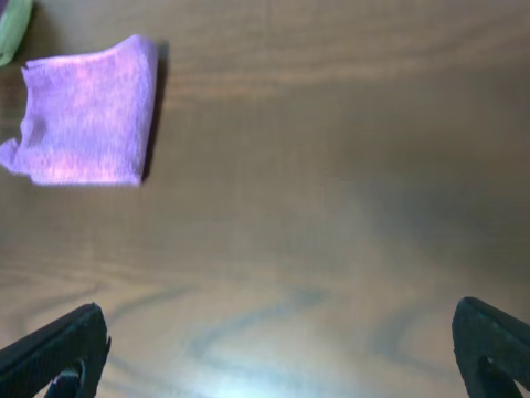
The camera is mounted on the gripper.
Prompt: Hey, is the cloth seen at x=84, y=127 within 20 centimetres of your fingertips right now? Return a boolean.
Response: False

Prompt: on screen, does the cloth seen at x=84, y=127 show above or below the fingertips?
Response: Above

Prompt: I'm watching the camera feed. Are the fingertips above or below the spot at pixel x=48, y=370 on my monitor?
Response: Above

